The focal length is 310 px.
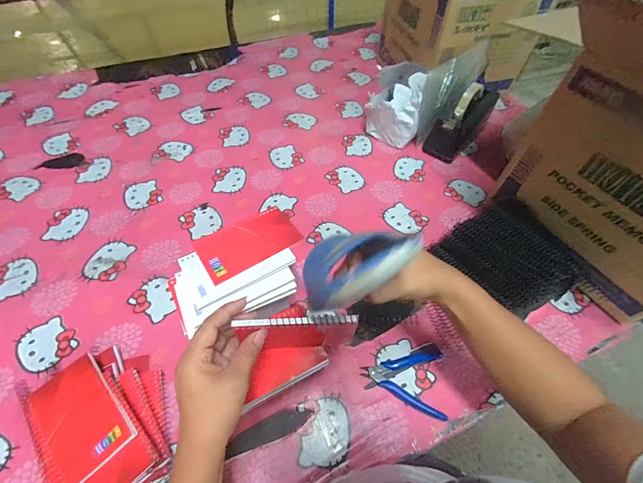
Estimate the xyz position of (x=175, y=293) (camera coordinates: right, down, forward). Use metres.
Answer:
(-0.186, 0.067, 0.392)

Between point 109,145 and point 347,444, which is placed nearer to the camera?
point 347,444

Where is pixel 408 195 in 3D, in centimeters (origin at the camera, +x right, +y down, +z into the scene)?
(18.7, -9.8, 66.2)

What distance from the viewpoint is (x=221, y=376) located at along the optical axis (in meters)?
0.276

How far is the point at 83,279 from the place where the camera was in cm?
53.2

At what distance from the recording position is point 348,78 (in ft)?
3.075

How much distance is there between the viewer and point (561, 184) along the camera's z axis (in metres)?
0.495

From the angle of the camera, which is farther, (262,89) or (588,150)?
(262,89)

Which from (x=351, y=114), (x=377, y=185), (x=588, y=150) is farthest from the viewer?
(x=351, y=114)

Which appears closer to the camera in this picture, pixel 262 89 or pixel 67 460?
pixel 67 460

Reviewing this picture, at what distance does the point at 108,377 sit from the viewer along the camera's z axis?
39.8 cm

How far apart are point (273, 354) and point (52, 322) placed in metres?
0.380

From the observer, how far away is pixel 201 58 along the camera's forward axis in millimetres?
981

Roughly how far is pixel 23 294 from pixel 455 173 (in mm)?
856

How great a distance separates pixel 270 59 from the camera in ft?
3.259

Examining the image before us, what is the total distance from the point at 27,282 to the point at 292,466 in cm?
52.9

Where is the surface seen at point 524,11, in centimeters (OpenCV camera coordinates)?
(46.8, -52.9, 71.1)

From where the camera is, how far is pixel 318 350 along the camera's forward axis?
39.0 centimetres

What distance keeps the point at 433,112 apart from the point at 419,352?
522mm

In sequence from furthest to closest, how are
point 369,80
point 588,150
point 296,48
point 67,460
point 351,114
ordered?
point 296,48
point 369,80
point 351,114
point 588,150
point 67,460

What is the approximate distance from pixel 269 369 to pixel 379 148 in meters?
0.574

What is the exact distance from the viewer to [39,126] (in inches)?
30.42

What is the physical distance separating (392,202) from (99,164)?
659 millimetres
